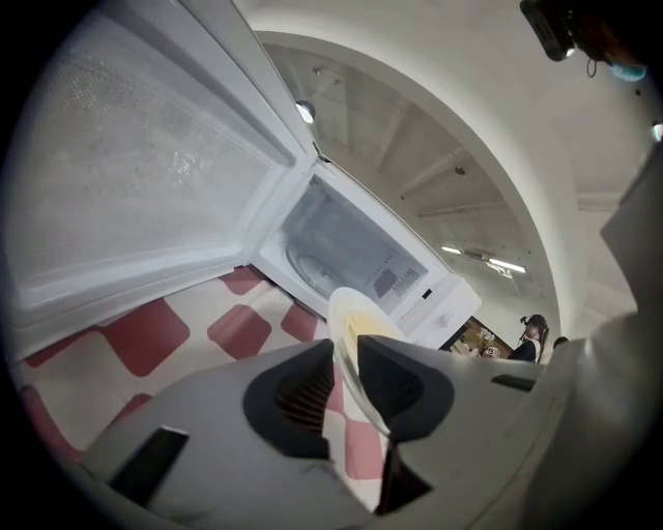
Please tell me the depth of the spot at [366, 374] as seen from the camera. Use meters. 0.094
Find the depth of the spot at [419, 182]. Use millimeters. 3259
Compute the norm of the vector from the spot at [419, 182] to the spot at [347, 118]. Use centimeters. 224.9
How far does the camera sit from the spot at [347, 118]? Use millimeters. 2844
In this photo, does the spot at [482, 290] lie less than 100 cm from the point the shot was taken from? no
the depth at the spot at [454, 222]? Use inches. 132.5
